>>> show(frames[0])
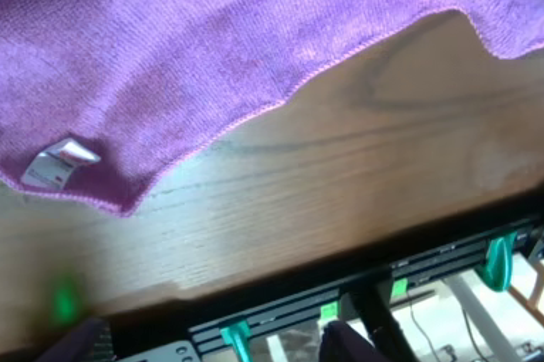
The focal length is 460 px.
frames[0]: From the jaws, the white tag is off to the left as seen in the photo.
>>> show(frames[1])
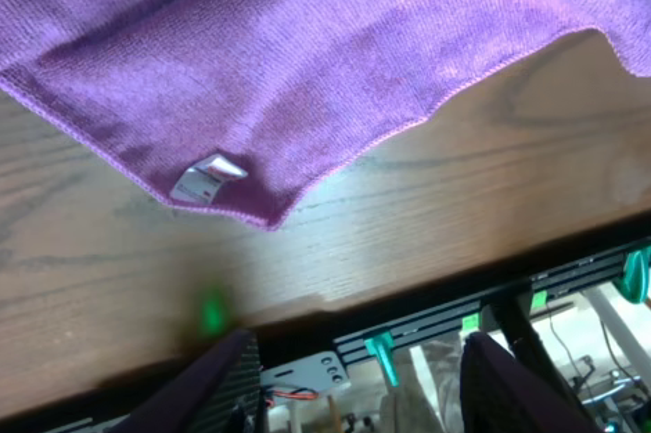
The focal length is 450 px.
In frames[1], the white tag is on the left.
